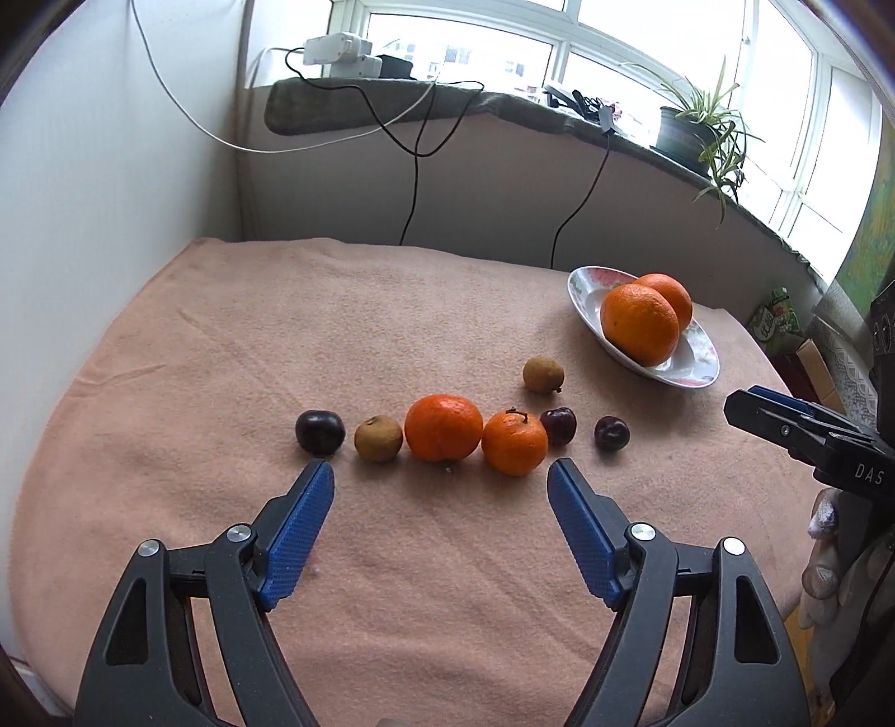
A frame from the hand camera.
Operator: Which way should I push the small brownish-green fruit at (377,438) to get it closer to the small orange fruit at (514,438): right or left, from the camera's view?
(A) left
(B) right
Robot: B
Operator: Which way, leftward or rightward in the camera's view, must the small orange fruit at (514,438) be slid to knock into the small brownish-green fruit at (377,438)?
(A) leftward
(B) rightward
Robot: A
